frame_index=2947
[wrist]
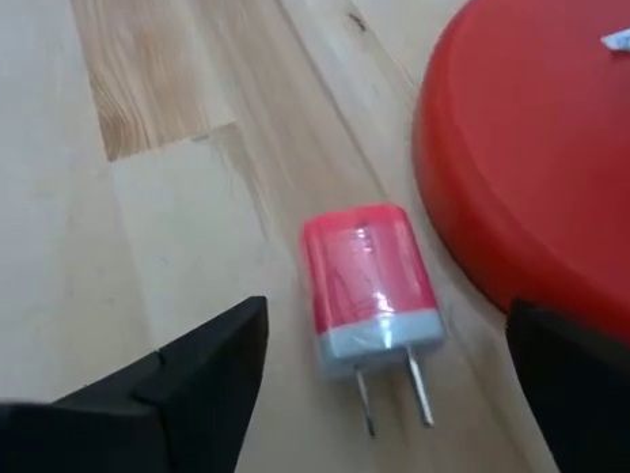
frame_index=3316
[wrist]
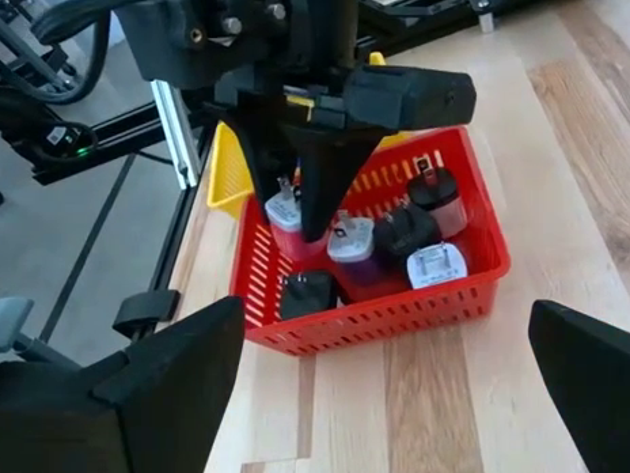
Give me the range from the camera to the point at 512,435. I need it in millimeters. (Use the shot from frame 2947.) approximately 109 millimetres
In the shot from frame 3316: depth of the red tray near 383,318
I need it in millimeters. approximately 230 millimetres
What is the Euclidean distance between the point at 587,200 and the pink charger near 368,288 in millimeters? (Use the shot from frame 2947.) approximately 62 millimetres
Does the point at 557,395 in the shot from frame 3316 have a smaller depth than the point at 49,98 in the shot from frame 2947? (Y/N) Y
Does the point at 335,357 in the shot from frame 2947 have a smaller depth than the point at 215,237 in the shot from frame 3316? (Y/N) Y
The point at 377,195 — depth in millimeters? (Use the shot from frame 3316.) approximately 301 millimetres
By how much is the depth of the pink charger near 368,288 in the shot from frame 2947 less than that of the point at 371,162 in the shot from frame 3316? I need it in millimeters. 193 millimetres
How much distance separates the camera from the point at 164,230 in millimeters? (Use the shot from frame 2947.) approximately 140 millimetres
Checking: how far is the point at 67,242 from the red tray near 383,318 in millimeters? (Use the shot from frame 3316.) approximately 2476 millimetres
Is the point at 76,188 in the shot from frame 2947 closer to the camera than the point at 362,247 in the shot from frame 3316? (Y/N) Y
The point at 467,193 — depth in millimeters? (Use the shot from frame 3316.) approximately 253 millimetres
